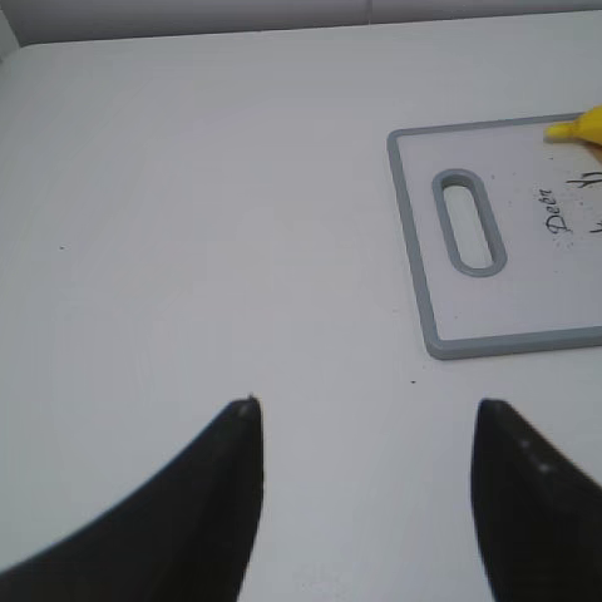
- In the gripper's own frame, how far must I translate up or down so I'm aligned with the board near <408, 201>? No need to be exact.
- Go 3 centimetres down.
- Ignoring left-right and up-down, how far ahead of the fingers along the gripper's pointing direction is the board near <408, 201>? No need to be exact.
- Close to 37 centimetres.
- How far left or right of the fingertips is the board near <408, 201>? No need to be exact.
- About 4 centimetres right.
